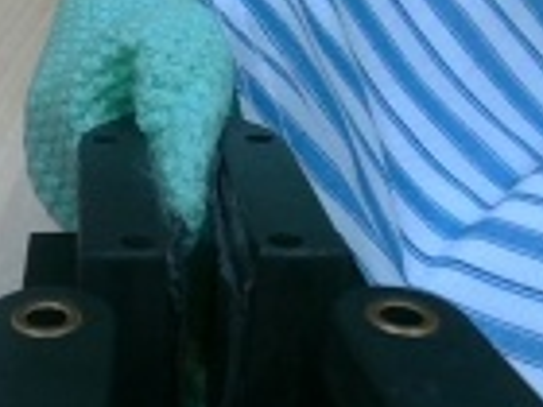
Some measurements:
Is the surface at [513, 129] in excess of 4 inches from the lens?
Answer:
Yes
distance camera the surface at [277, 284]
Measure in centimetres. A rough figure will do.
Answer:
8 centimetres
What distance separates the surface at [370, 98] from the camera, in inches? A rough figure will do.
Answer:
5 inches
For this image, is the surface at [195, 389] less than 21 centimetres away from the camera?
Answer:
Yes
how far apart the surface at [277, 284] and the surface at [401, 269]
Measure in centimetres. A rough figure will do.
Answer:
5 centimetres
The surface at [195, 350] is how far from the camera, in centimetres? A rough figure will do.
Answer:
9 centimetres
